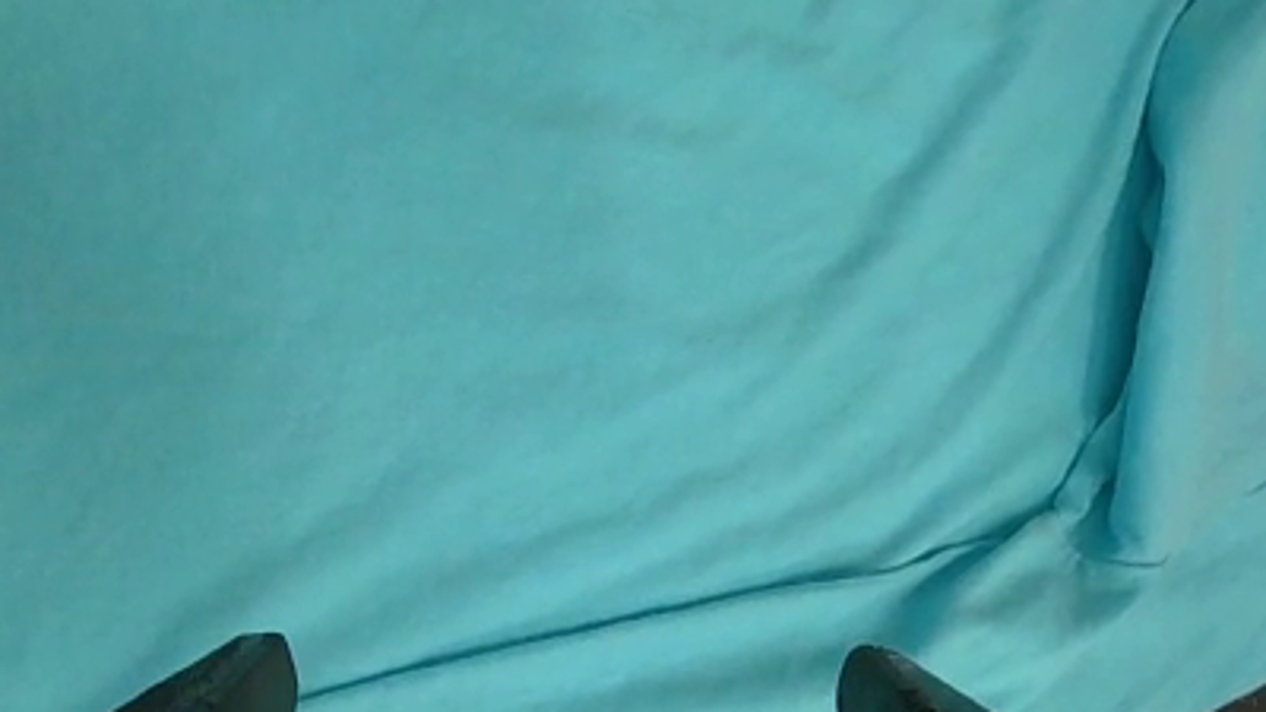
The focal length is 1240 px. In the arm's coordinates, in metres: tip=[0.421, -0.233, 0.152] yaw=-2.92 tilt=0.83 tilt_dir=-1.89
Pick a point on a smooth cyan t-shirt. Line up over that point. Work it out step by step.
Smooth cyan t-shirt: pixel (587, 264)
Going straight down, the gripper lands at: (261, 493)
Gap right in the picture ≈ 0.079 m
Gap up in the picture ≈ 0.050 m
Picture right, in the arm's axes = (cos(yaw), sin(yaw)) = (cos(-2.92), sin(-2.92)) = (-0.976, -0.220)
Picture up, in the arm's axes = (-sin(yaw), cos(yaw)) = (0.220, -0.976)
Move = gap right × picture right + gap up × picture up = 0.079 × (-0.976, -0.220) + 0.050 × (0.220, -0.976) = (-0.066, -0.066) m
Target = tip + move = (0.421, -0.233) + (-0.066, -0.066) = (0.355, -0.299) m
Length of the move = √((-0.066)² + (-0.066)²) = 0.093 m
Lined up before moving (within 0.02 m)? 0.093 ≥ 0.02, so no
